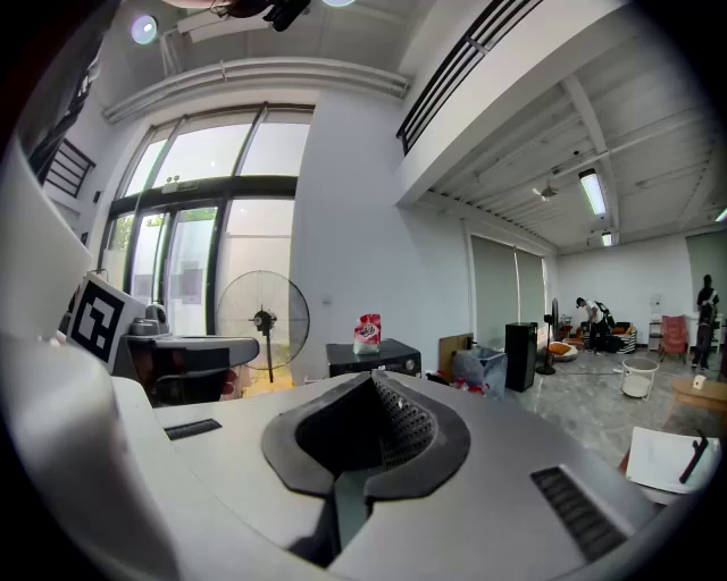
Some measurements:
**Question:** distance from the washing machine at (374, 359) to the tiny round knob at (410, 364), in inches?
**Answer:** 9.5 inches

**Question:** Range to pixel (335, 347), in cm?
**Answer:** 126.9 centimetres

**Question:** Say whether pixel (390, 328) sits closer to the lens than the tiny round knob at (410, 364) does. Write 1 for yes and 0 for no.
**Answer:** 0

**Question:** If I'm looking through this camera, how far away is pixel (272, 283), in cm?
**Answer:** 133.6 centimetres

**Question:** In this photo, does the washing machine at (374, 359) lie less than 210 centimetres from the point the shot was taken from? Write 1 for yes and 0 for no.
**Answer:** 1

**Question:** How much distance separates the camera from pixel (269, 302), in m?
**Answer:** 1.356 metres

